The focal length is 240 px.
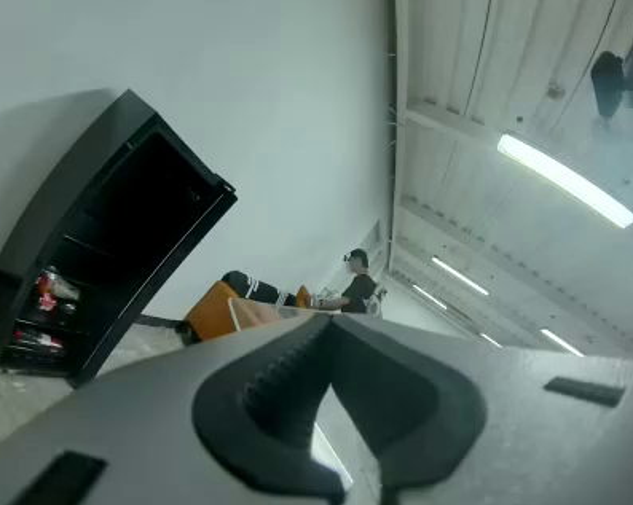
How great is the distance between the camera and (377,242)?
4430 mm

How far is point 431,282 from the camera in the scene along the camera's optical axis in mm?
5251

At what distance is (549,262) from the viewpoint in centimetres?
224.1

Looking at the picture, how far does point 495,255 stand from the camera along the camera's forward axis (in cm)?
283.7

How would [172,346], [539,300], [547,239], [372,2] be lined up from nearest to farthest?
[372,2] → [172,346] → [547,239] → [539,300]

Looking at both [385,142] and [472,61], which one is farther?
[385,142]

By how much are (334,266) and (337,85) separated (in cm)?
244.1

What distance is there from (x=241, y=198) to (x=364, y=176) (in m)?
1.48

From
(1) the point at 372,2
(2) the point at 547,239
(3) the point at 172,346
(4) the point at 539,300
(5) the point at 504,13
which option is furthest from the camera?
(4) the point at 539,300

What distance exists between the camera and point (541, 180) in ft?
5.10

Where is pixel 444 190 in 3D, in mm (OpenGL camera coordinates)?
(1590, 730, -2683)

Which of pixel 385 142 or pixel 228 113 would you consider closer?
pixel 228 113

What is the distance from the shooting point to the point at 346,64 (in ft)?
4.13

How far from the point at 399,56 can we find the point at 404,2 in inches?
16.92

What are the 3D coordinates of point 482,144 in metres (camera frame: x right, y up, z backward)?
(1.338, 0.822, -1.544)

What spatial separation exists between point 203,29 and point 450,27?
5.266ft

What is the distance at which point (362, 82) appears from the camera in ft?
4.83

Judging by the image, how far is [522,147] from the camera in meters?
1.16

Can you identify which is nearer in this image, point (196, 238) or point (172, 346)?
point (196, 238)

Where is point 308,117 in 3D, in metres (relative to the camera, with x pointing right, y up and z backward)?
(-0.058, 0.846, -1.351)

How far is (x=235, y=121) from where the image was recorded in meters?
1.03

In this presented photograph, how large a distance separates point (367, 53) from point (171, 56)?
1335 millimetres

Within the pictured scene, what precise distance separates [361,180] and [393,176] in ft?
2.82
